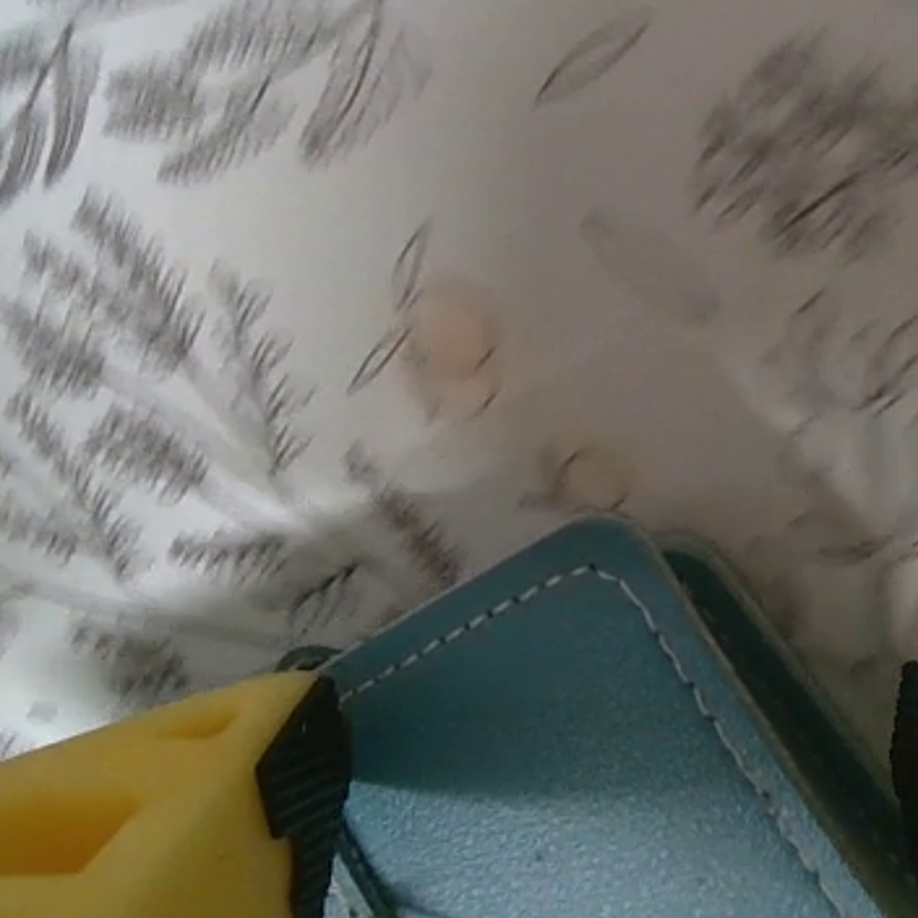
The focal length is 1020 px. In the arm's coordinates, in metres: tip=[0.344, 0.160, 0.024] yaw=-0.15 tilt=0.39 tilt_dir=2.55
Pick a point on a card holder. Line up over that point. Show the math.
Card holder: pixel (603, 762)
Spot straight below the gripper: (620, 713)
Offset right in the picture: about 0.000 m
Offset up in the picture: about -0.003 m
Picture right, in the arm's axes = (cos(yaw), sin(yaw)) = (cos(-0.15), sin(-0.15)) = (0.989, -0.149)
Picture up, in the arm's axes = (-sin(yaw), cos(yaw)) = (0.149, 0.989)
Move = offset right * picture right + offset up * picture up = 0.000 * (0.989, -0.149) + (-0.003) * (0.149, 0.989) = (0.000, -0.003) m
Goal = tip + move = (0.344, 0.160) + (0.000, -0.003) = (0.344, 0.157) m
Distance to move = sqrt(0.000^2 + (-0.003)^2) = 0.003 m
Lined up before the move (within 0.02 m)? 0.003 < 0.02, so yes
